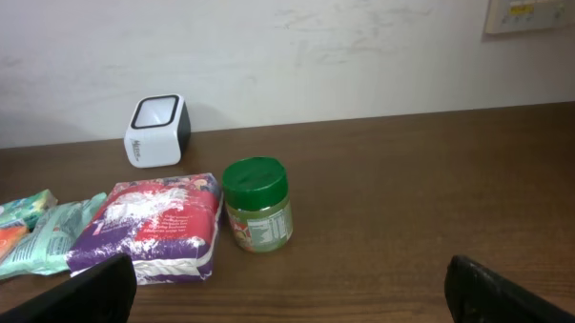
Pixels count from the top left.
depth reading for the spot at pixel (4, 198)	19 inches
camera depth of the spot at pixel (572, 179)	15 inches
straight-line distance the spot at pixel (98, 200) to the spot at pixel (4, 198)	9 inches
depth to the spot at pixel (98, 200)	15 inches
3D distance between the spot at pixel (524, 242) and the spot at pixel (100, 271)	15 inches
